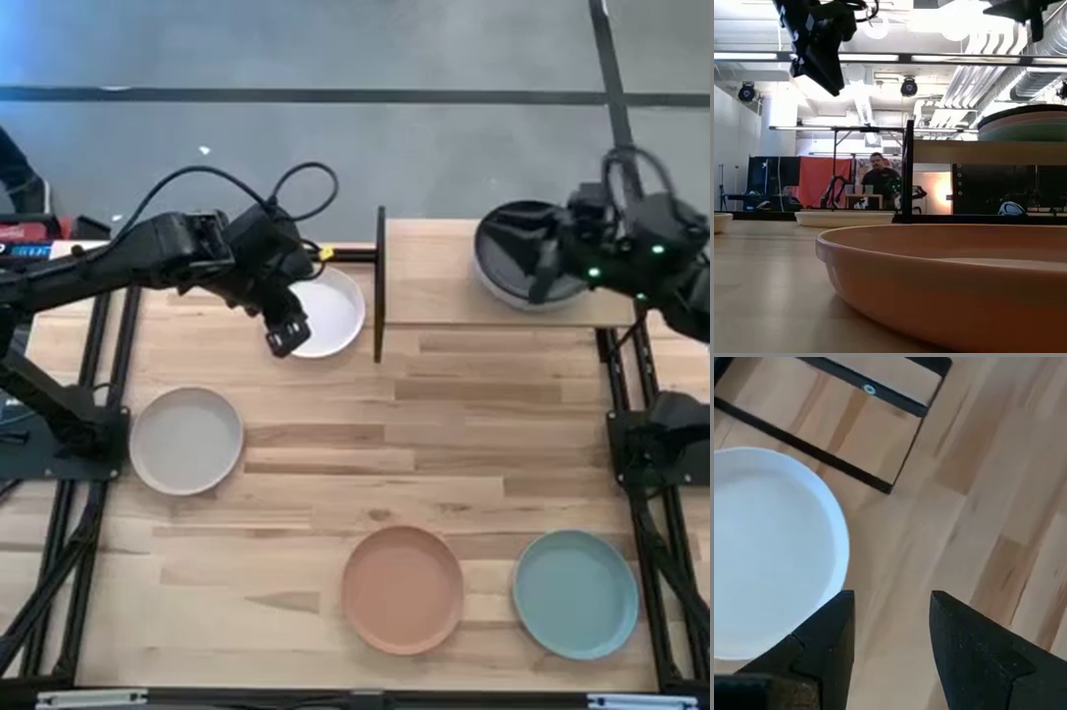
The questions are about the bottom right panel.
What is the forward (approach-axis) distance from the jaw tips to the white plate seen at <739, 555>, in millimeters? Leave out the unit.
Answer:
206
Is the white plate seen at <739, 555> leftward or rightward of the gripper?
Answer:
left
